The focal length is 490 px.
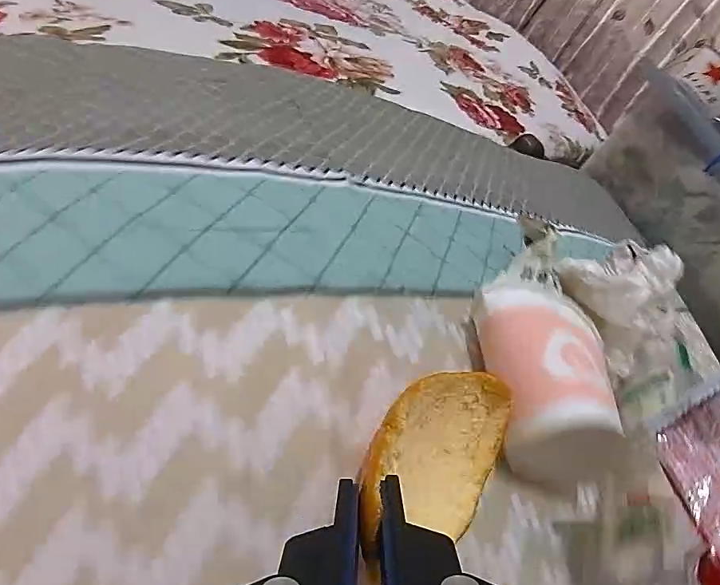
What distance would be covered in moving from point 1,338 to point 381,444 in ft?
0.421

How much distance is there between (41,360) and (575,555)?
0.230m

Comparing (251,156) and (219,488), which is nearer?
(219,488)

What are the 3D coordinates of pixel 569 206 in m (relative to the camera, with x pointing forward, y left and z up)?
(0.484, -0.220, 0.098)

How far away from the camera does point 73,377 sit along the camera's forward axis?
13.3 centimetres

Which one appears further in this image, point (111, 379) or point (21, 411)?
point (111, 379)

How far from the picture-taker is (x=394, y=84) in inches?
24.57

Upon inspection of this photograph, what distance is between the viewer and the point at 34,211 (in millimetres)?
165

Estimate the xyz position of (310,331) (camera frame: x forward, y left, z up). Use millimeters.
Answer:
(193, 20, -15)

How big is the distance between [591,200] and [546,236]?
0.301 meters

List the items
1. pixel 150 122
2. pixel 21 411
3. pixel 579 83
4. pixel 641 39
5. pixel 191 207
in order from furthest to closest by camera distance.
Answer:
1. pixel 579 83
2. pixel 641 39
3. pixel 150 122
4. pixel 191 207
5. pixel 21 411

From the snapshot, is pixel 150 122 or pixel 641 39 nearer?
pixel 150 122

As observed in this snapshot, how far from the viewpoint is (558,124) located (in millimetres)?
949

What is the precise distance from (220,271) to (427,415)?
99 mm

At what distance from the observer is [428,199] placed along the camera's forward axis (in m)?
0.319

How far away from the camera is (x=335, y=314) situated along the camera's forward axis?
206 mm

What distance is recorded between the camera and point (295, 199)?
248 mm

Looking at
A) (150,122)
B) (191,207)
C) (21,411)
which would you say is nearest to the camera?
(21,411)

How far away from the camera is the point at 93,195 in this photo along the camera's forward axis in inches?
7.30

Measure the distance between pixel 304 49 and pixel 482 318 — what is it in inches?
19.47

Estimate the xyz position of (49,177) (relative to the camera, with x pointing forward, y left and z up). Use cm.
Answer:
(18.0, 13.4, 5.6)

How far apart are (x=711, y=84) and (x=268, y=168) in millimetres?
633

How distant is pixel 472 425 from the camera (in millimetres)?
156
